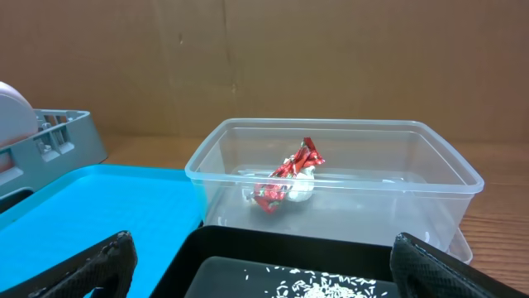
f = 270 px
How far back from the lens is the snack wrapper (meters)? 0.295 m
Tell me whether the jaws would still fall short of the black tray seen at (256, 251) once pushed 0.3 m along their axis. (Y/N) N
Looking at the image, how far left or right of the fingertips is the snack wrapper (meters)? right 0.006 m
For alignment with the black tray, what lateral step should the arm take (meters)? left 0.007 m
